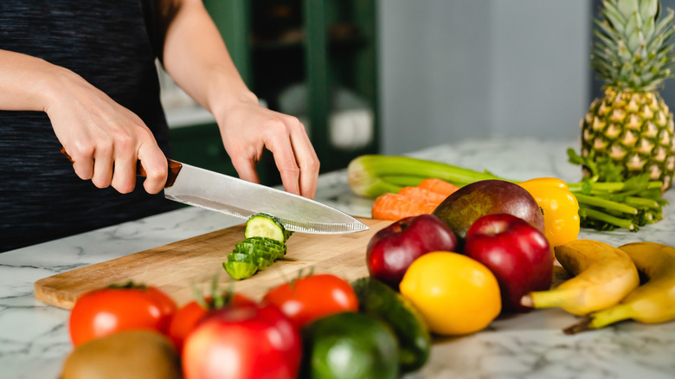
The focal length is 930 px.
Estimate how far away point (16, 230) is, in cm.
112.6
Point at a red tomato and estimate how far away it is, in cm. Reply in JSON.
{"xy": [119, 312], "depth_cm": 65.8}
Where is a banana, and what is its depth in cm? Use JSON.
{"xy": [588, 279], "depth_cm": 73.8}
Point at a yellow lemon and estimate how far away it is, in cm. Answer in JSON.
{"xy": [452, 292], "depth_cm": 69.5}
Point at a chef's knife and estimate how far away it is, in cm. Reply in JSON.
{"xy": [251, 201], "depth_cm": 97.9}
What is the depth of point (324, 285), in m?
0.671
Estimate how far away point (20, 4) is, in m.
1.089
